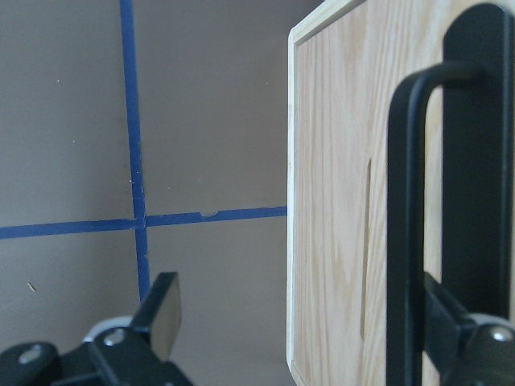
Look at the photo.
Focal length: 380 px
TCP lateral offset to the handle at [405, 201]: 0.037 metres to the right.
